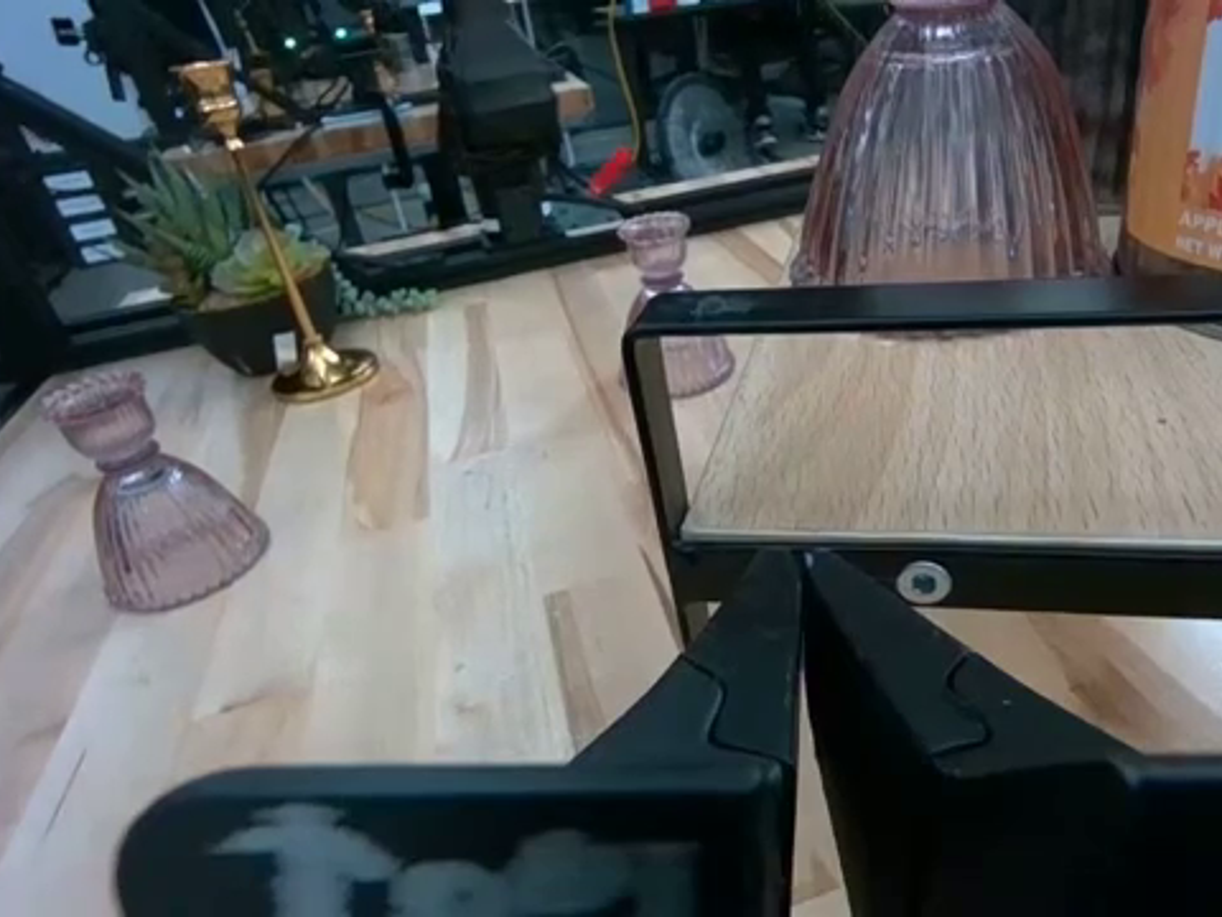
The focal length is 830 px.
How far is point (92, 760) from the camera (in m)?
0.288
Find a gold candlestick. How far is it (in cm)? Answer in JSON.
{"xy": [334, 370], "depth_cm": 53.0}
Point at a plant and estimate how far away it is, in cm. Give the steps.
Pixel: (187, 227)
Edge pixels: (139, 201), (227, 256)
Apparent span = sqrt((227 - 139)^2 + (256 - 201)^2) = 104 px
Actual span: about 6.8 cm
Distance from the camera = focal length * actual span / apparent span = 830 * 6.8 / 104 = 54.3 cm
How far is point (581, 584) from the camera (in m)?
0.340
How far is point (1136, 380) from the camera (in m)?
0.138
